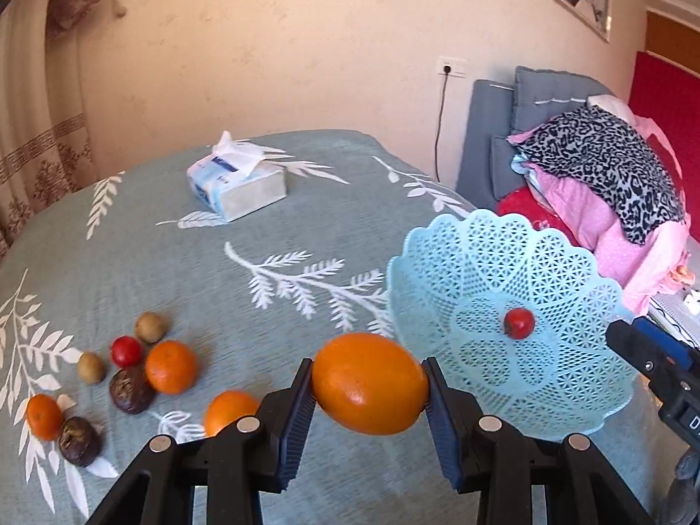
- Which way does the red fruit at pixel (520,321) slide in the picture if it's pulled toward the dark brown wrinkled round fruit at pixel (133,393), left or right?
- Left.
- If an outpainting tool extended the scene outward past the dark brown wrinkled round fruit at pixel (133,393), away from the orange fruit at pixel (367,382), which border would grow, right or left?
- Left.
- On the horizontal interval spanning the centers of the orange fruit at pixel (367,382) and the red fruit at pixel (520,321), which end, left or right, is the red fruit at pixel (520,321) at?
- Right.
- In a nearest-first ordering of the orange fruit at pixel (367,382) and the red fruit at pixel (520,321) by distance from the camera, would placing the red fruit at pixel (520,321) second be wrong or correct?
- Correct.
